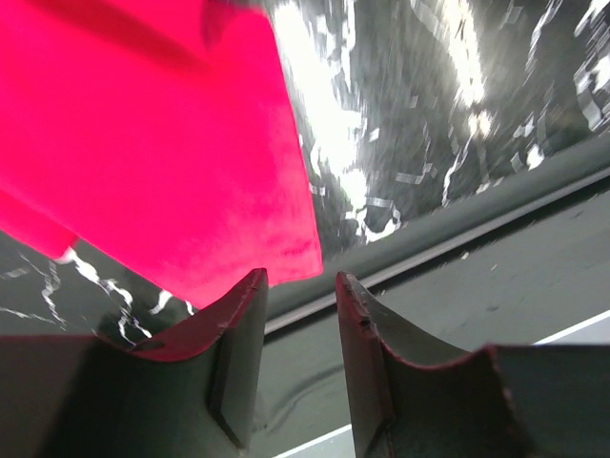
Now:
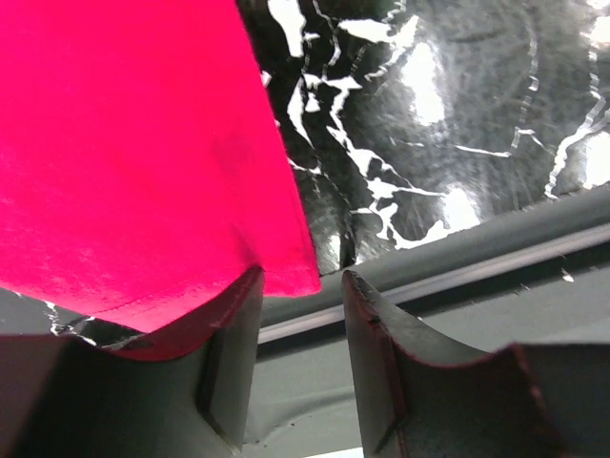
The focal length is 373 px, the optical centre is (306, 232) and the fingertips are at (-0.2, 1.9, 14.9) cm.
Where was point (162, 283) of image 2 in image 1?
[210, 266]
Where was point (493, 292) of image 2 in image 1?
[425, 270]
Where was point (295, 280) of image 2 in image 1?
[308, 264]
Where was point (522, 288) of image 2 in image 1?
[441, 265]
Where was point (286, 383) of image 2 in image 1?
[290, 361]
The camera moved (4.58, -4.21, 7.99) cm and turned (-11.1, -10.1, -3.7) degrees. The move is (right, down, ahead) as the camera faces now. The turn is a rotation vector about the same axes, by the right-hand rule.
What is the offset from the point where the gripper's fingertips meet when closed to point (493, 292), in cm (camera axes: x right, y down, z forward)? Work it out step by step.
Same point in image 1: (425, 270)
Lens distortion: small
Without the rotation = (425, 270) rotated by (11.1, 10.1, 3.7) degrees = (502, 208)
Disparity in y = 208 - 292 = -84 px
Pixels from centre = 208 - 232 = -24 px
Depth = (focal length * move down - pixels from centre * move ahead) / disparity = (373 * (-4.21) - (-24) * 7.99) / (-84) = (-1570.33 - (-191.76)) / (-84) = -1378.57 / (-84) = 16.4 cm
Right of the camera = (x - centre x) * depth / focal length = (493 - 306) * 16.4 / 373 = 8.2 cm
Down from the camera = (y - centre y) * depth / focal length = (292 - 232) * 16.4 / 373 = 2.6 cm
From the fingertips = (right, down, depth) - fingertips = (8.2, 2.6, 16.4) - (-0.2, 1.9, 14.9) = (8.4, 0.7, 1.5) cm
Is that point where the fingertips would close? no
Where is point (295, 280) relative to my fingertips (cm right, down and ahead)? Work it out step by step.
Same point in image 1: (308, 264)
Lens distortion: small
Without the rotation = (308, 264) rotated by (11.1, 10.1, 3.7) degrees = (375, 194)
Disparity in y = 194 - 280 = -86 px
Pixels from centre = 194 - 232 = -38 px
Depth = (focal length * move down - pixels from centre * move ahead) / disparity = (373 * (-4.21) - (-38) * 7.99) / (-86) = (-1570.33 - (-303.62)) / (-86) = -1266.71 / (-86) = 14.7 cm
Right of the camera = (x - centre x) * depth / focal length = (295 - 306) * 14.7 / 373 = -0.4 cm
Down from the camera = (y - centre y) * depth / focal length = (280 - 232) * 14.7 / 373 = 1.9 cm
From the fingertips = (right, down, depth) - fingertips = (-0.4, 1.9, 14.7) - (-0.2, 1.9, 14.9) = (-0.2, 0.0, -0.2) cm
Is that point where the fingertips would close? yes
